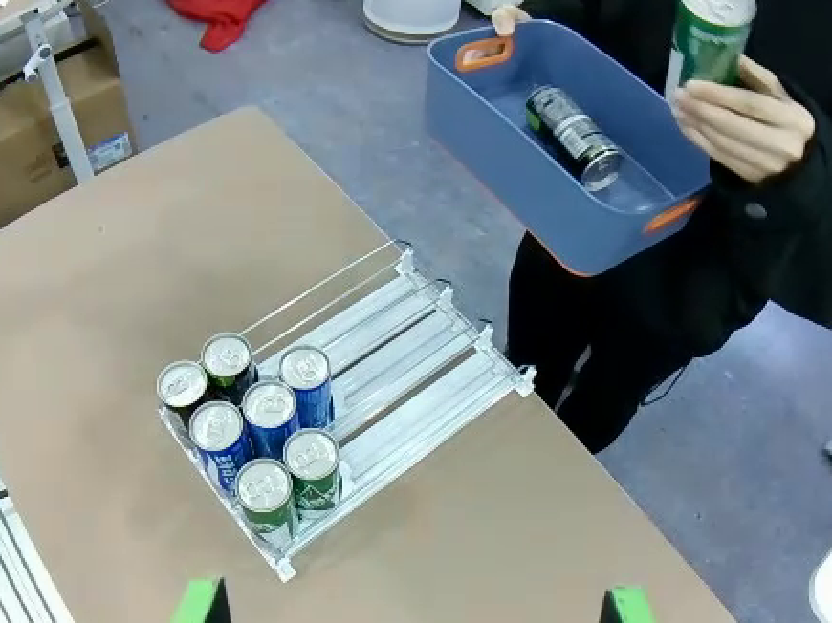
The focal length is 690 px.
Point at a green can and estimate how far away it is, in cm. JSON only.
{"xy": [312, 451], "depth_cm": 62.8}
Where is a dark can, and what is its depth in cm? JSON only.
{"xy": [563, 127], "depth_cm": 63.2}
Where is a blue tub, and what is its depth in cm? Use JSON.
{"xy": [549, 209], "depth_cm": 59.8}
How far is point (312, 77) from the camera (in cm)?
236.5
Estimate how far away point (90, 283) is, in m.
0.860
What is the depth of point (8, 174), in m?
1.782
